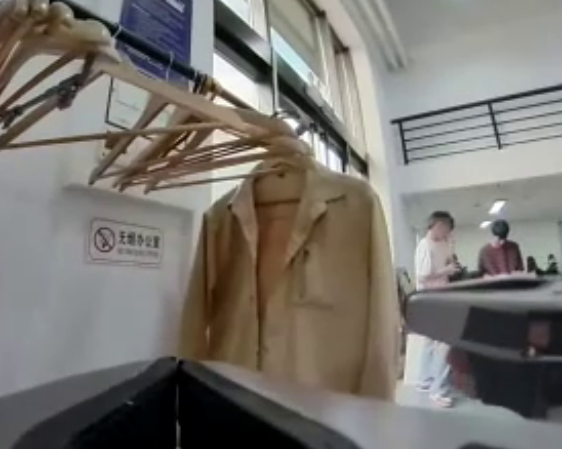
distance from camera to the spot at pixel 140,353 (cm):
77
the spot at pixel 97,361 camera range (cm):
65
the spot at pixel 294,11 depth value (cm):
340
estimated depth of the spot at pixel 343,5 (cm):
383
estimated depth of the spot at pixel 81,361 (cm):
61
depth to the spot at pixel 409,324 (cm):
20
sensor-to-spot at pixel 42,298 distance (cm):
54
